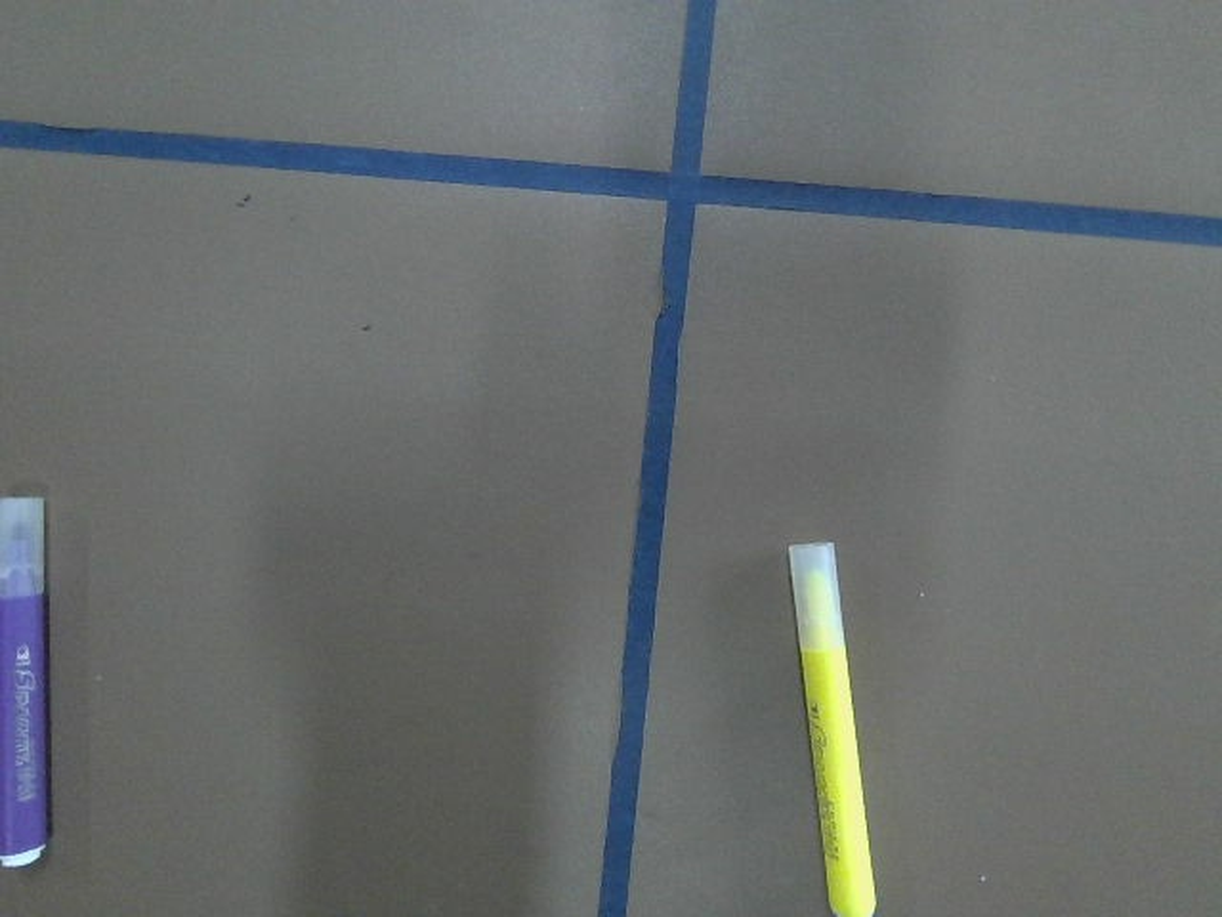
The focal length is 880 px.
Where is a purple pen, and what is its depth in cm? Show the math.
Location: (23, 572)
Endpoints: (23, 499), (23, 864)
Span in the image = 864 - 499 = 365 px
Actual span ~ 13.2 cm
Distance from the camera = focal length * actual span / span in the image = 880 * 13.2 / 365 = 31.8 cm
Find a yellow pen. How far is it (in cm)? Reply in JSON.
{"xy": [812, 562], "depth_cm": 31.3}
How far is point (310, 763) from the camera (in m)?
0.32
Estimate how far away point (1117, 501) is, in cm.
31.4
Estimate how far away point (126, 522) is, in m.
0.33
